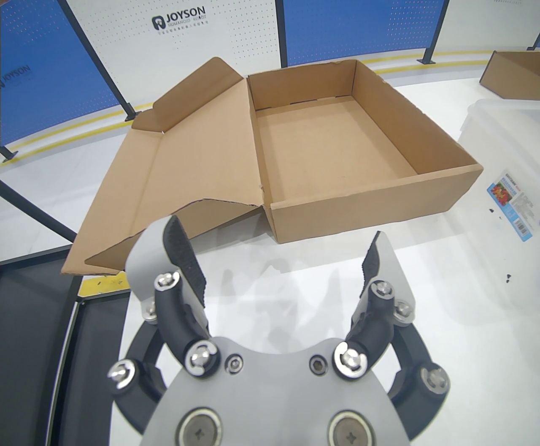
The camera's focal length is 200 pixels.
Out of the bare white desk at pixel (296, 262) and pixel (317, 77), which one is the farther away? Pixel (317, 77)
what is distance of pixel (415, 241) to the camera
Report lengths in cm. Roughly 22.0 cm
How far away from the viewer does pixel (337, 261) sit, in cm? Roughly 22.3 cm
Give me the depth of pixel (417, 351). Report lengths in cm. Roughly 7.1 cm
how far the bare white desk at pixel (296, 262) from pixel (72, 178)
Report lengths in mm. Roughly 1775 mm
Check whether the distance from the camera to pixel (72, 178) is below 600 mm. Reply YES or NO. NO
